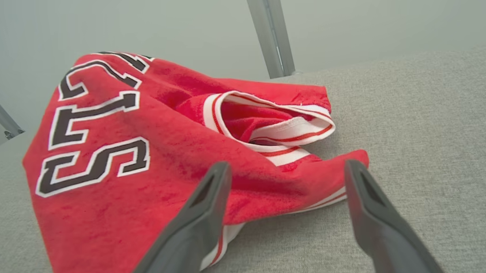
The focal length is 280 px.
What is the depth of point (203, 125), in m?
0.177
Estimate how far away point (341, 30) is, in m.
0.660
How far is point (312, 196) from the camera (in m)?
0.182
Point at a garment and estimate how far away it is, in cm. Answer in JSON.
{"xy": [144, 120], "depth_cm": 16.9}
